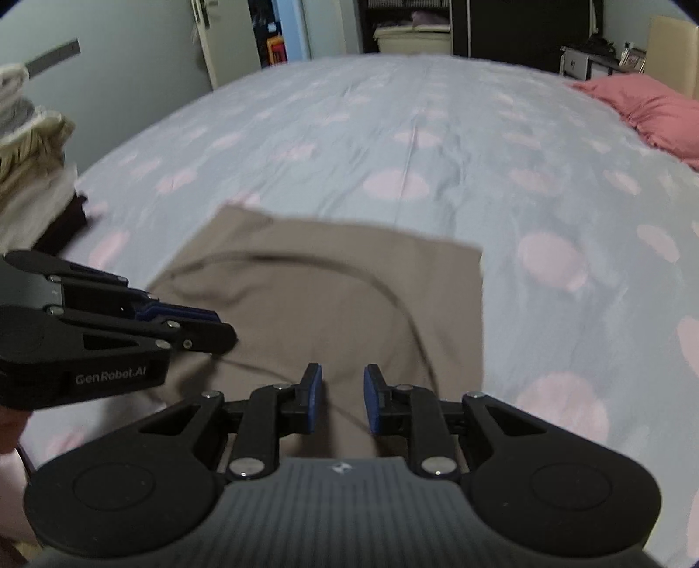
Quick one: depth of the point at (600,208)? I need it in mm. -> 294 millimeters.
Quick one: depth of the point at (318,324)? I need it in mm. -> 205 millimeters.
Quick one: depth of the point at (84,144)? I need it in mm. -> 1120 millimeters.
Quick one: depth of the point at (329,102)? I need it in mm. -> 617 millimeters.
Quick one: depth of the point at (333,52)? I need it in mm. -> 2533 millimeters.
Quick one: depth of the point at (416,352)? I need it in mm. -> 186 millimeters.
